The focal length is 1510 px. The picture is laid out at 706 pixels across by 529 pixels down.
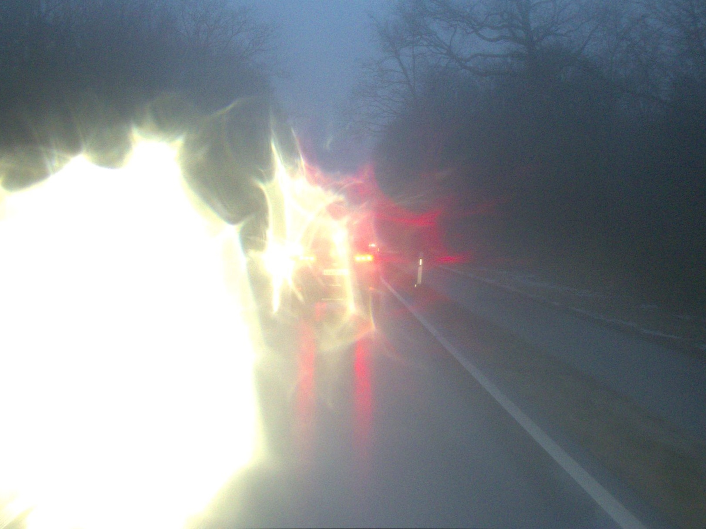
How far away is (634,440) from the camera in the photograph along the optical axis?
11851mm

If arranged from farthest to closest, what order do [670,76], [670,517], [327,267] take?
[670,76] → [327,267] → [670,517]

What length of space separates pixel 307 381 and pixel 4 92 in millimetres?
23568

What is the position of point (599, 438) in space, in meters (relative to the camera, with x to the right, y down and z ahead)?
(1.99, 1.39, 12.19)

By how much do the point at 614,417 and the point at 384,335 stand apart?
15.3 m

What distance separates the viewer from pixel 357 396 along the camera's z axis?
1131 inches

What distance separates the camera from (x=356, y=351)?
28744 millimetres

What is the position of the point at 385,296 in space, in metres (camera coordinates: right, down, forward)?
(0.62, 0.59, 28.74)

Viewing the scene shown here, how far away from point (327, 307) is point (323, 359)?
3.23 feet

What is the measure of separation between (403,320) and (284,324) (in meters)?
2.26

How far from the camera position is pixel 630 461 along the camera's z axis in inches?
423

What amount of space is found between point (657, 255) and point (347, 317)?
1437 cm

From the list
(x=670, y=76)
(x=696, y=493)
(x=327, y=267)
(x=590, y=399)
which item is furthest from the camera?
(x=670, y=76)

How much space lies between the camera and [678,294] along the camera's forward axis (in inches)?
1526

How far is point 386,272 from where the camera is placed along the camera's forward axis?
28.7 metres

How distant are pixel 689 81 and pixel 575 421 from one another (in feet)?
91.8

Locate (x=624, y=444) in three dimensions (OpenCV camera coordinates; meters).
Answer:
(2.12, 1.39, 11.76)

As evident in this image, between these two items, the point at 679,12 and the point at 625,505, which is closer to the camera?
the point at 625,505

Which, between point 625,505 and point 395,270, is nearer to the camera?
point 625,505

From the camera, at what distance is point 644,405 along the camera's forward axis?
14784 millimetres

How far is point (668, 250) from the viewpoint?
4004cm

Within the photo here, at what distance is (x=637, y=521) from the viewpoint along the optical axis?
819cm

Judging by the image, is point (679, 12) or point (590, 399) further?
point (679, 12)
